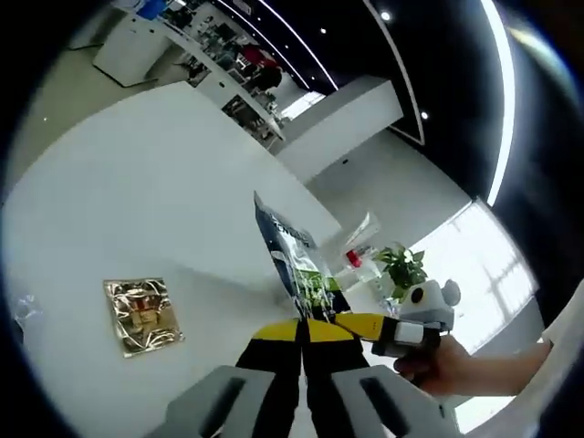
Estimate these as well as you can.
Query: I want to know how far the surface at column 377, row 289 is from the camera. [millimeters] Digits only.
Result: 975
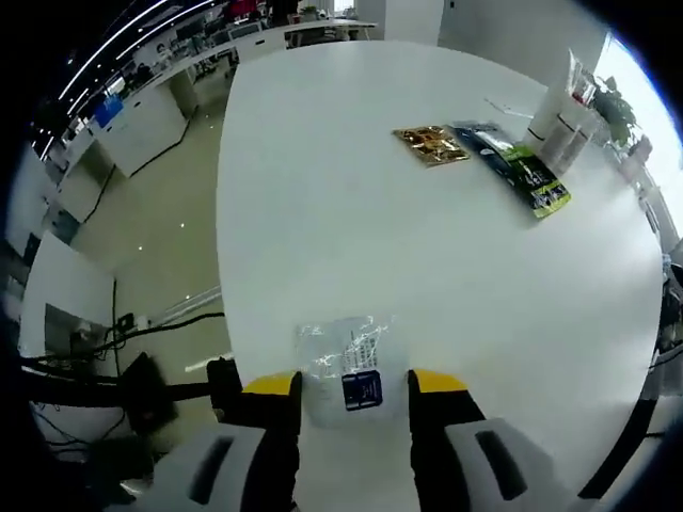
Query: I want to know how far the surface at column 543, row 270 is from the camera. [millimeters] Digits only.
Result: 145
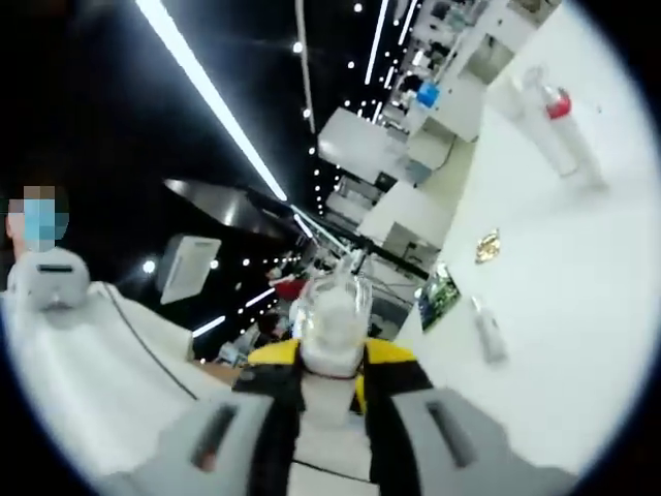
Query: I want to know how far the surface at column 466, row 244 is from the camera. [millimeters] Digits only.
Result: 421
